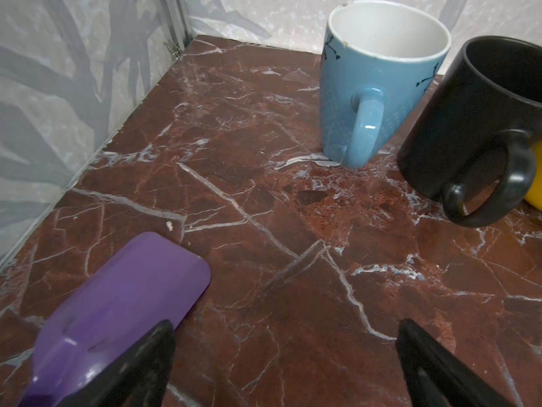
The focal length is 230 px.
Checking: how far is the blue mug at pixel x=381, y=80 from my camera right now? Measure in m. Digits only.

0.135

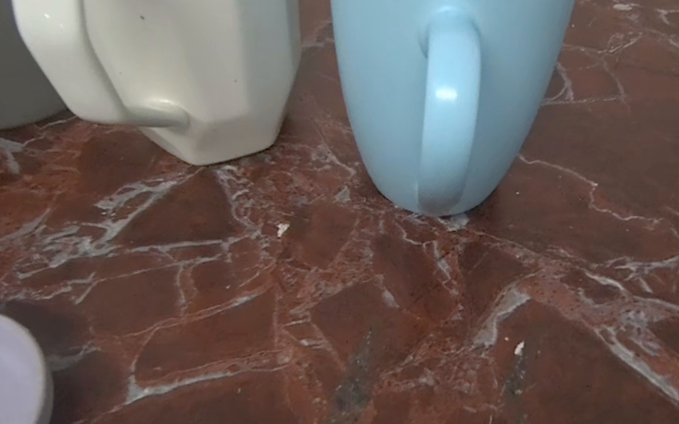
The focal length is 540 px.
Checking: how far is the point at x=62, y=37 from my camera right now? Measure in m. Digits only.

0.147

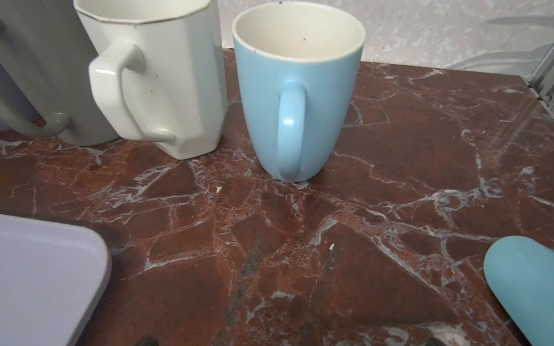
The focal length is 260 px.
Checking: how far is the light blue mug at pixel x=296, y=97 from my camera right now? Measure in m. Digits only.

0.142

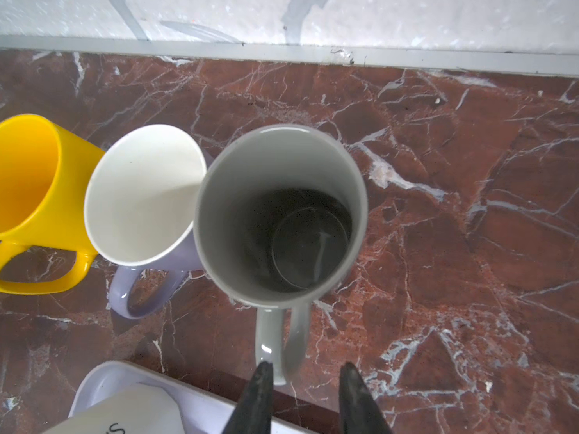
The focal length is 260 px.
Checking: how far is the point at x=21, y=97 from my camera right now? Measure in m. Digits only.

0.356

